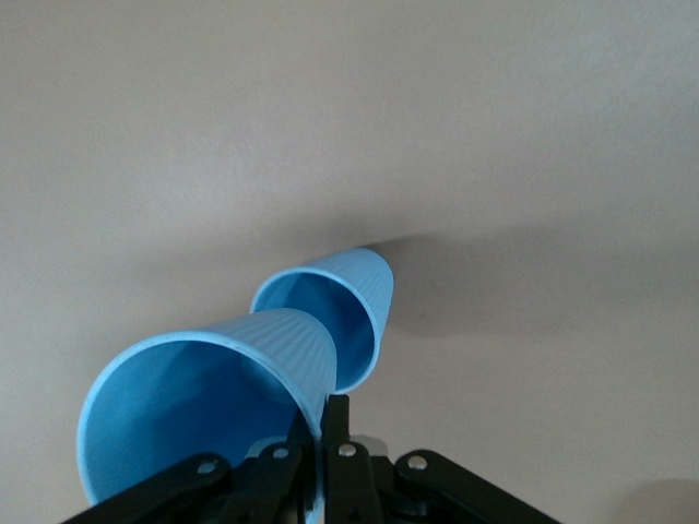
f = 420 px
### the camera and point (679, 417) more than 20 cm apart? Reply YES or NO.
YES

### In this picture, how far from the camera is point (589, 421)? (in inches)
12.8

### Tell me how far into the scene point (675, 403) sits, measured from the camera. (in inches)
11.9

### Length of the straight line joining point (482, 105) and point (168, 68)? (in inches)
9.7

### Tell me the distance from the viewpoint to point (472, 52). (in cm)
28.0

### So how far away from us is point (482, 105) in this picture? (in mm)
287

